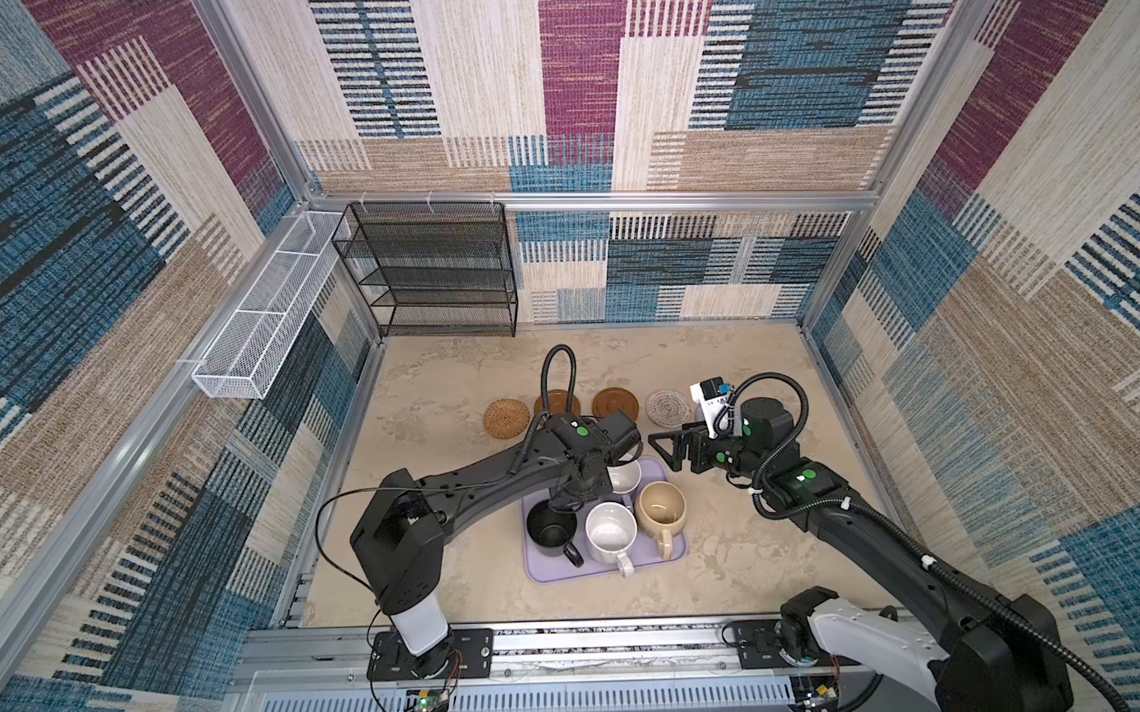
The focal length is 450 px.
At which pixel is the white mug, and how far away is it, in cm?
(611, 528), 86.6 cm
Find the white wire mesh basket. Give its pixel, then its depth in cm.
(254, 341), 73.8 cm
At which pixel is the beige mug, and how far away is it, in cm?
(661, 506), 89.3 cm
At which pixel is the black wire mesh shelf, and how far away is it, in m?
(418, 266), 1.111 m
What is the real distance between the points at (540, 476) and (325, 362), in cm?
73.3
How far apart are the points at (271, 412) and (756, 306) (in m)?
1.160
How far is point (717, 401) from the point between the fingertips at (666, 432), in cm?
12.7
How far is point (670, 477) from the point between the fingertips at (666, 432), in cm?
18.2
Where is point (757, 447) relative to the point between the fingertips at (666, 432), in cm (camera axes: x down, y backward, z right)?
-0.4, 17.0, 9.4
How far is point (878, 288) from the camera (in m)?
0.979
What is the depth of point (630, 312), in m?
1.243
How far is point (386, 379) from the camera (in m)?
1.126
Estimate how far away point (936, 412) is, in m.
0.832
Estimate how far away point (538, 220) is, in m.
1.020
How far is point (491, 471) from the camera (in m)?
0.505
